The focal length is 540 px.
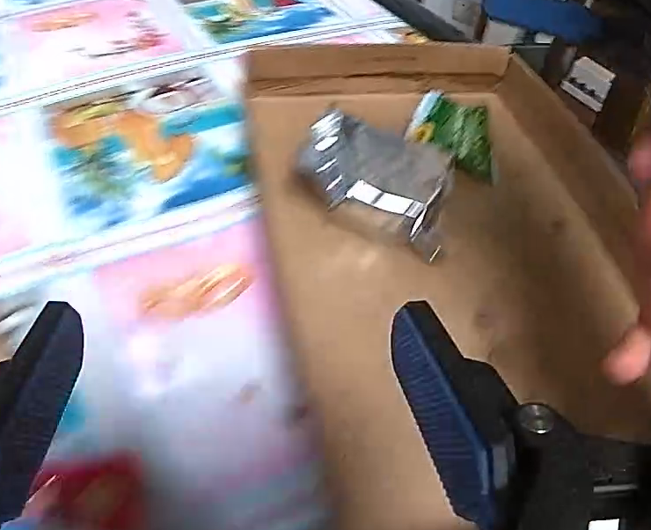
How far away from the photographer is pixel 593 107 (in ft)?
3.898

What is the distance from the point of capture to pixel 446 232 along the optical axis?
0.936 ft

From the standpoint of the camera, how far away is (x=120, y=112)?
0.317 metres

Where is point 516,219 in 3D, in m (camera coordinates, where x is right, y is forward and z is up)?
(0.112, 0.301, 0.023)

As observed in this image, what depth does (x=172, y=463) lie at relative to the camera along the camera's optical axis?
19.4 centimetres

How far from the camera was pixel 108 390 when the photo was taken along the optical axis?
20.7 centimetres

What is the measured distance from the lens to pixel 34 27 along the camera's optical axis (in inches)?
14.58

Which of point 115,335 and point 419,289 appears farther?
point 419,289

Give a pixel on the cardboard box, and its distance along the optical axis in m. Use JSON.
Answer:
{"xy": [547, 277], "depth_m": 0.277}

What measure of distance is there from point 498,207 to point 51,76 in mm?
312

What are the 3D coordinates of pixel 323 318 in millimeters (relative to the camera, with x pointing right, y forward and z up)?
(-1, 245, -24)

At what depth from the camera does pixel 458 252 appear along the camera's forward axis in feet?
0.910

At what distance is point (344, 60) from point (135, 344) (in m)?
0.225

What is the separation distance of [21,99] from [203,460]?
0.269m

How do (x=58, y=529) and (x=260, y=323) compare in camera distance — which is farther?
(x=260, y=323)

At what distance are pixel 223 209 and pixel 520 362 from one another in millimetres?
169

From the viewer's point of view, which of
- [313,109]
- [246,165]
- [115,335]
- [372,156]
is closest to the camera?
[115,335]

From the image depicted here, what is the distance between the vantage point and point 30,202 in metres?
0.258
